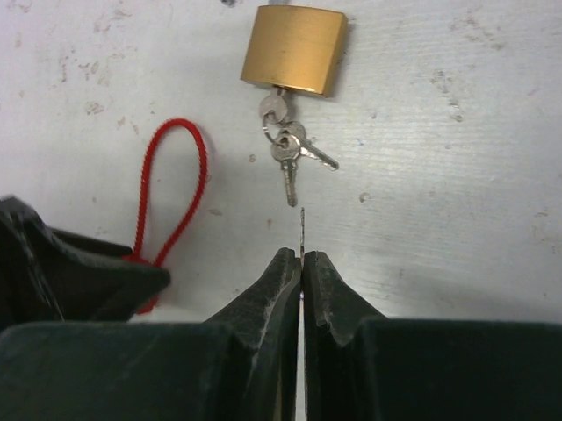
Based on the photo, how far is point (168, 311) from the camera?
282 mm

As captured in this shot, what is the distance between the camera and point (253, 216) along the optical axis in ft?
0.805

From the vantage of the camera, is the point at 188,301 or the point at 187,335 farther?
the point at 188,301

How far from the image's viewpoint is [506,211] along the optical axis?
0.176m

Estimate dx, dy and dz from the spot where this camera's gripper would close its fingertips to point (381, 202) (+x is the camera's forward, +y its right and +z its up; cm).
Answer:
(5.6, 4.7, 2.3)

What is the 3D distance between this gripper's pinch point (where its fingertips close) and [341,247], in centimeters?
7.3

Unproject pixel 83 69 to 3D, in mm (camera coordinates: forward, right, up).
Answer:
(323, -161, 116)

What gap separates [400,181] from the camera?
20.0 centimetres

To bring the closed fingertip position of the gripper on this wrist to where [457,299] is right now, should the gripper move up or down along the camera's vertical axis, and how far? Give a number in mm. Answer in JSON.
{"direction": "down", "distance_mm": 27}

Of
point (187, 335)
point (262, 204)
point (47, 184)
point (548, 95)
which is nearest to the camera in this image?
point (187, 335)

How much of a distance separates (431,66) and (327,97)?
59 millimetres

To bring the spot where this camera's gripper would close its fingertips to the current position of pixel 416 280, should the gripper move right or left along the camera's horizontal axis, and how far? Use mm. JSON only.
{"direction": "right", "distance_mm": 64}

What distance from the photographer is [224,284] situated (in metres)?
0.257

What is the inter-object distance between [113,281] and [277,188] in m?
0.112

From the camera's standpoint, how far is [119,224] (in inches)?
12.01

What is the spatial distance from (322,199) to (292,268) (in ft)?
0.334

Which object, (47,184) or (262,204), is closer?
(262,204)

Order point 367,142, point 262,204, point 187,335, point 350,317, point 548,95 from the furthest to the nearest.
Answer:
point 262,204 → point 367,142 → point 548,95 → point 350,317 → point 187,335

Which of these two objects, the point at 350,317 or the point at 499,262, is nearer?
the point at 350,317

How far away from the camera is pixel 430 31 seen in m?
0.192

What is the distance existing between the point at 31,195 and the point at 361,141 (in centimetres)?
31.1

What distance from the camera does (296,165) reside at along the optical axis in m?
0.230

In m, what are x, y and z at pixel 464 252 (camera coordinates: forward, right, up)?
(0.185, 0.093, -0.021)

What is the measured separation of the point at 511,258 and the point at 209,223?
0.597ft

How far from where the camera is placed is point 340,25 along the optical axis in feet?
0.663

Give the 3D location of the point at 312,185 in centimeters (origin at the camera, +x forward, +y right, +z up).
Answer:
(22.5, 1.9, 1.5)

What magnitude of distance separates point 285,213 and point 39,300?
132mm
